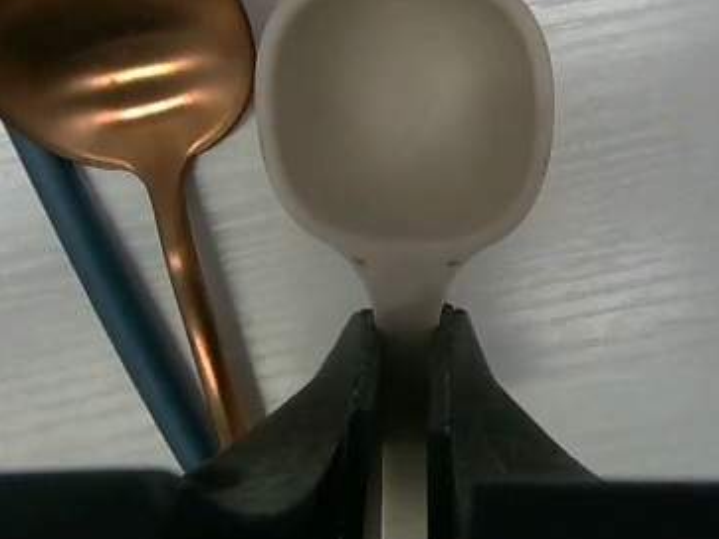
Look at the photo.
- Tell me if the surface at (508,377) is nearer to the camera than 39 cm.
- yes
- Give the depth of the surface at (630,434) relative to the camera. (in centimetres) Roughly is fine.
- about 17 cm
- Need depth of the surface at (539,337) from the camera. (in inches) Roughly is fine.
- about 6 in
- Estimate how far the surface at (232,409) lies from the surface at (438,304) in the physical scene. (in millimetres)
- about 54 mm
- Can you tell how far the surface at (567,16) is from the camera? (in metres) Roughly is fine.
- about 0.14 m
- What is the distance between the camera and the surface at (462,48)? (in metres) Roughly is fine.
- about 0.11 m
